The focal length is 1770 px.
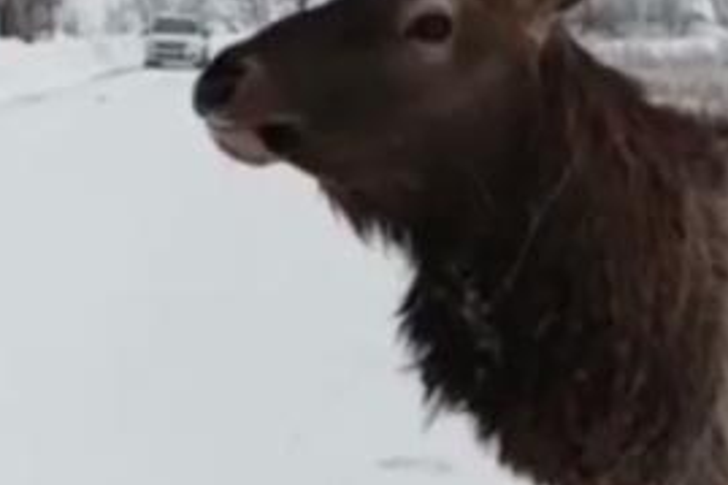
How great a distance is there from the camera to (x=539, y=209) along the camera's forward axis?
327cm

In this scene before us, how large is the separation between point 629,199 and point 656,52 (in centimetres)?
72

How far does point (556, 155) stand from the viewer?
3265mm

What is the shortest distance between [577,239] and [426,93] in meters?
0.42

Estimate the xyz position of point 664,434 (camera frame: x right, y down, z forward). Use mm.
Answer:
(549, 352, 3214)

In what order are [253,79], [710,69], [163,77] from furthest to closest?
[163,77], [710,69], [253,79]

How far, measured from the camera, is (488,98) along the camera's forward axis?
125 inches

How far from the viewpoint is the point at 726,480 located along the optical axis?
316cm

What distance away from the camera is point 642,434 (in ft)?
10.6

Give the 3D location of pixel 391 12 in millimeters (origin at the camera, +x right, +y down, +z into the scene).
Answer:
(47, -401, 3080)

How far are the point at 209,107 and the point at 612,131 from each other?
82cm

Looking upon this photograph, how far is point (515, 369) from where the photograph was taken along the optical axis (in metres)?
3.31

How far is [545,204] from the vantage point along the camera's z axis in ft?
10.7

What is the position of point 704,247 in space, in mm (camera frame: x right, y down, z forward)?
(643, 11, 3310)

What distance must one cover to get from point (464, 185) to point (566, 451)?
1.75 ft

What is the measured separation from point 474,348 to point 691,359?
1.33 ft

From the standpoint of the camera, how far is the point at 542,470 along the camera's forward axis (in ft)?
11.0

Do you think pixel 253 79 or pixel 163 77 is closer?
pixel 253 79

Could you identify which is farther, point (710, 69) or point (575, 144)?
point (710, 69)

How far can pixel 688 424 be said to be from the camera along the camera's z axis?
10.5 feet

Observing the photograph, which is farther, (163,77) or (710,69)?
(163,77)

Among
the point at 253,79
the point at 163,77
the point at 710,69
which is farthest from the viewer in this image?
the point at 163,77

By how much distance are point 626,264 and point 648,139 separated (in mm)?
258
